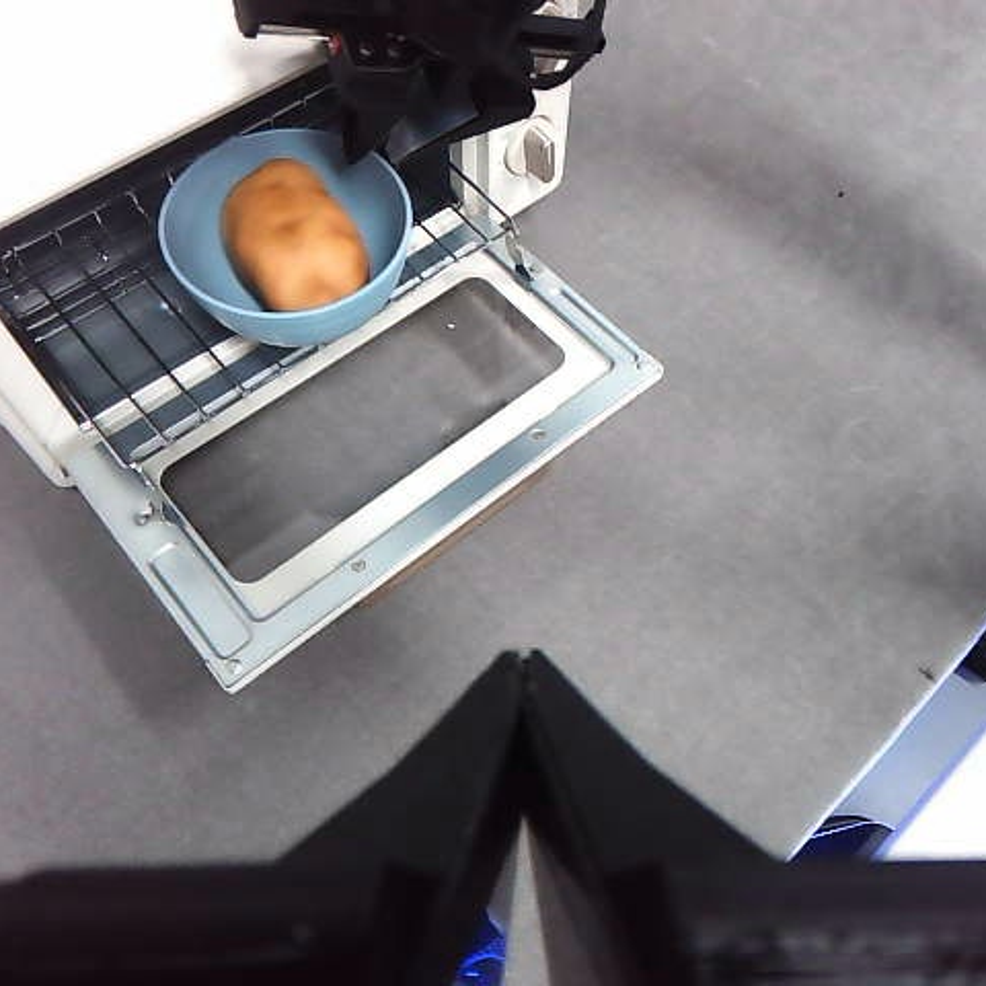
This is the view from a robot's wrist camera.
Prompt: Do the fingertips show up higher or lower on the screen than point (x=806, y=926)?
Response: Higher

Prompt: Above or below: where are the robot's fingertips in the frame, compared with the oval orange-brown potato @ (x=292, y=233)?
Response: Below

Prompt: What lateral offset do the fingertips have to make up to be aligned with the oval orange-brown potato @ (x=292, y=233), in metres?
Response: Left by 0.110 metres

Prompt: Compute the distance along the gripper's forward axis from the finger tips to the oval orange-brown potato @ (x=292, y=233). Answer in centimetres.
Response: Approx. 35.8 centimetres

